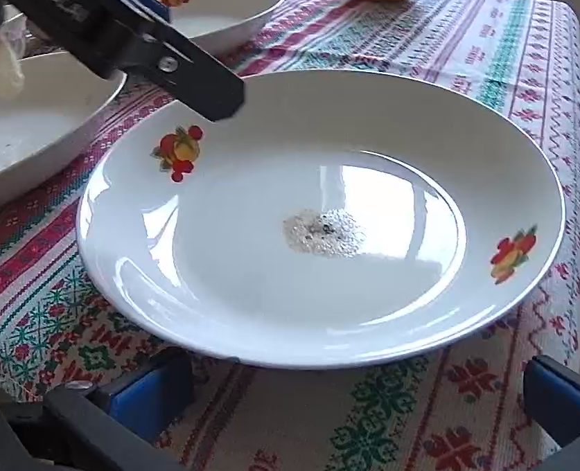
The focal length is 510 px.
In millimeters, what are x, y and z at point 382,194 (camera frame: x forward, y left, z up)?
(219, -39, 17)

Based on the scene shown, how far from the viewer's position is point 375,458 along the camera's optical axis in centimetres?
13.2

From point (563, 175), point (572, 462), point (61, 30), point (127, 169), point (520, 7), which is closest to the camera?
point (572, 462)

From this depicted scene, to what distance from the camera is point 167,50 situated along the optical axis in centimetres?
15.0

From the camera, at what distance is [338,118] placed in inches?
9.86

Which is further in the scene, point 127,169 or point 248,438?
point 127,169

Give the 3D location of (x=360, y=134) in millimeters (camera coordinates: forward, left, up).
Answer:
(246, -34, 49)

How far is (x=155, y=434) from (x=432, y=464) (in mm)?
74

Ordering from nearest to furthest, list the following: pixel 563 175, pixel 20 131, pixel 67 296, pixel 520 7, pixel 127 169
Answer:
pixel 67 296
pixel 127 169
pixel 563 175
pixel 20 131
pixel 520 7

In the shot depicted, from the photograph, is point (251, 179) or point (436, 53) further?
point (436, 53)

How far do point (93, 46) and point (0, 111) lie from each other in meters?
0.246

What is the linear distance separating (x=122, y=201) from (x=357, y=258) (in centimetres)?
9.5

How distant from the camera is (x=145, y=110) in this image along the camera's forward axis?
307mm

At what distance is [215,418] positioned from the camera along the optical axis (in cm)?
14.7

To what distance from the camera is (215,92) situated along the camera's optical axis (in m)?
0.176

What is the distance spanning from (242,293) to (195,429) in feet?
0.178

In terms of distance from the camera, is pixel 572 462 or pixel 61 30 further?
pixel 61 30

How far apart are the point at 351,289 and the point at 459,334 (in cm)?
6.0

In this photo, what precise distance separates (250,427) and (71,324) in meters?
0.081

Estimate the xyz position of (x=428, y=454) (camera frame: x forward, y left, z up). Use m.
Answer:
(0.132, -0.037, -0.061)

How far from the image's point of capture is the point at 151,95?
1.078 feet

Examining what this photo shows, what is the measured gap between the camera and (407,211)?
20.9cm

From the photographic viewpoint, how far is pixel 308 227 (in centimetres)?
20.8
